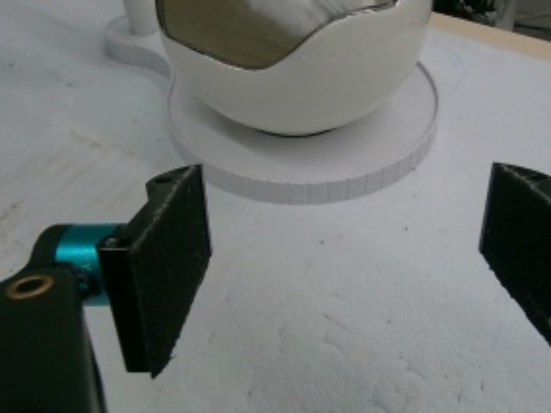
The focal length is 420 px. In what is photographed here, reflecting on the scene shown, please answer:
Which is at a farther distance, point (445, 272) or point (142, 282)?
point (445, 272)

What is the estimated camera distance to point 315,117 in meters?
0.197

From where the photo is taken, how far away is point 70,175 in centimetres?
24.1

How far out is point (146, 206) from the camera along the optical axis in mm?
90

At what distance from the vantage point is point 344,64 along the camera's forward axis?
173 mm

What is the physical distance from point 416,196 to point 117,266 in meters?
0.174

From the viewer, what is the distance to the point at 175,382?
0.530ft

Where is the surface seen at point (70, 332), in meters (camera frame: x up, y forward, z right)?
(-0.018, 0.063, -0.029)

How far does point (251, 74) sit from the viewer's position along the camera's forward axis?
17.7cm

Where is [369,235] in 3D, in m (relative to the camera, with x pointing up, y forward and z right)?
(-0.014, 0.201, 0.046)

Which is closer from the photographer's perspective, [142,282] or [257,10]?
[142,282]

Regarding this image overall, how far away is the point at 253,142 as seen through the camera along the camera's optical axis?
9.13 inches

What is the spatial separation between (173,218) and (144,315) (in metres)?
0.022

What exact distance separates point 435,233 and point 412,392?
0.079 meters

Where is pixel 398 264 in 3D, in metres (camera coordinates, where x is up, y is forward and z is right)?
(-0.027, 0.189, 0.057)

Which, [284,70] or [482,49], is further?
[482,49]

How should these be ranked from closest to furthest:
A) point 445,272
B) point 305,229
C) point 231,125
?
point 445,272 < point 305,229 < point 231,125

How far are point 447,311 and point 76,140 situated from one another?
0.226m

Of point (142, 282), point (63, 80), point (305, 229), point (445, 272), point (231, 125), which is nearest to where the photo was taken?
point (142, 282)

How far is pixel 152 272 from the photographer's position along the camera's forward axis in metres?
0.081

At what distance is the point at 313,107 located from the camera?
0.621 feet

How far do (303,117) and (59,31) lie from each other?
0.867 feet

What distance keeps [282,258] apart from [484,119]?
16.1 cm
